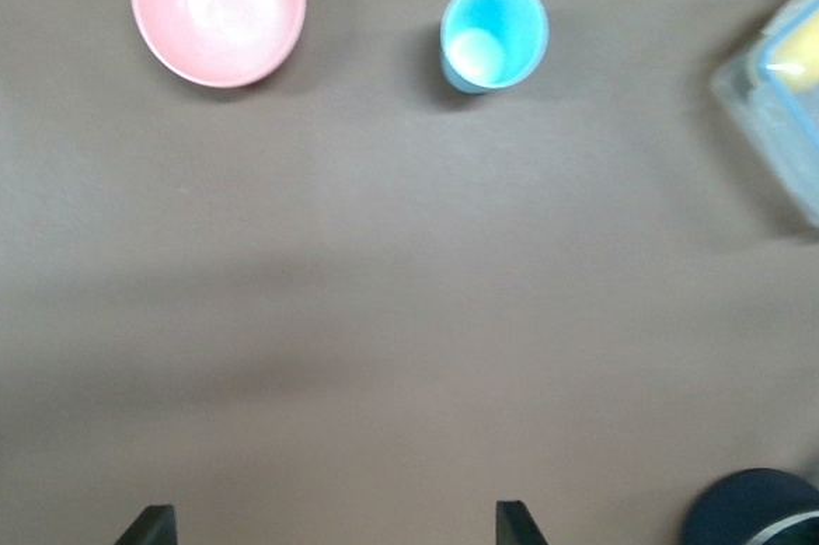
Along the approach axis, how far is the single blue cup seen at x=494, y=34 ahead of the jaws?
[A] 329 millimetres
[B] 513 millimetres
-> A
How far must I push the gripper forward so the fingertips line up with the pink bowl seen at x=219, y=21?
[A] 478 millimetres
[B] 333 millimetres
-> B
left or right to line up w/ the pink bowl seen at x=219, y=21?
[A] left
[B] right
-> A
What lateral correction lines the TCP up with the single blue cup seen at x=494, y=34?
[A] 116 millimetres left
[B] 116 millimetres right
-> B
